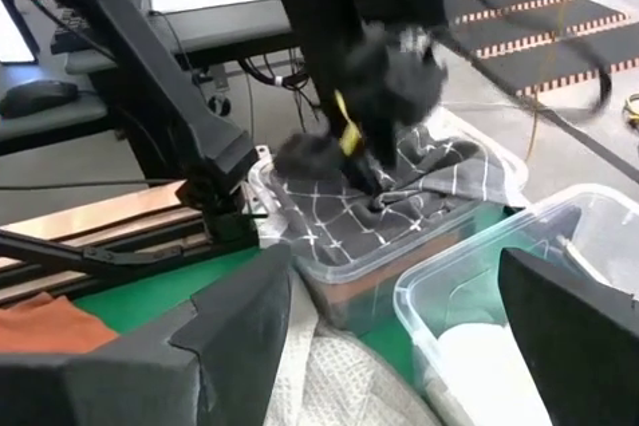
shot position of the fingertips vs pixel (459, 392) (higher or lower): higher
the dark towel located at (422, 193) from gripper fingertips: 32.2 cm
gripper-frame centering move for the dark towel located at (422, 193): 5.2 cm right and 9.9 cm down
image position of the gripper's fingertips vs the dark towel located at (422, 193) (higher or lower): lower
